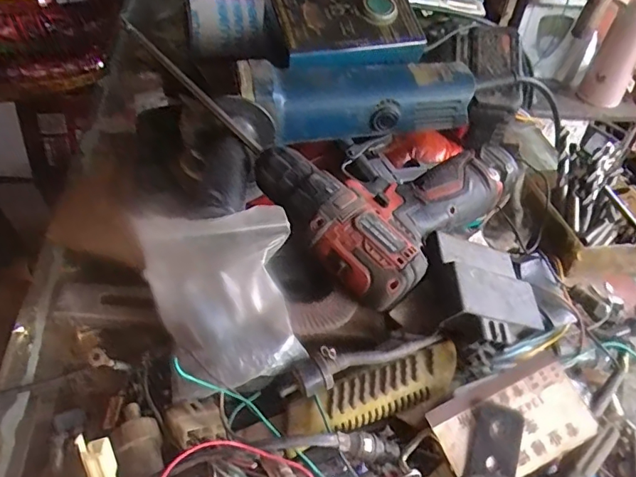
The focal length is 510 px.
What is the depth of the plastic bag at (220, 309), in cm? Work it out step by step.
Opposite edges: (210, 219), (233, 389)
Actual size ≈ 10.8 cm
Size in pixels = √((233 - 210)² + (389 - 219)²) = 172 px
Depth = focal length · actual size / size in pixels = 510 · 10.8 / 172 = 32.0 cm
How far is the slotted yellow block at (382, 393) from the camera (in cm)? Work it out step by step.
Opposite edges: (287, 423), (456, 366)
Actual size ≈ 11.2 cm
Size in pixels = √((456 - 287)² + (423 - 366)²) = 178 px
Depth = focal length · actual size / size in pixels = 510 · 11.2 / 178 = 32.1 cm
